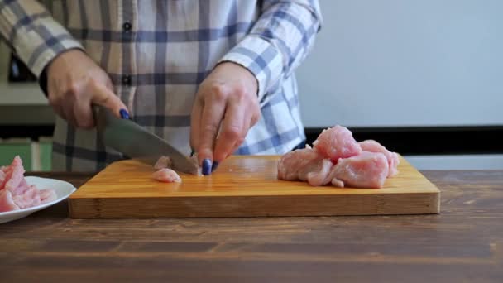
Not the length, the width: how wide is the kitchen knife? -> about 1.4 in
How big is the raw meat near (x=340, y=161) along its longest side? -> about 5.0 in
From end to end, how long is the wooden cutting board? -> about 14.4 in
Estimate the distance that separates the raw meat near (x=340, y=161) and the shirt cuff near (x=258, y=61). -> about 7.1 in
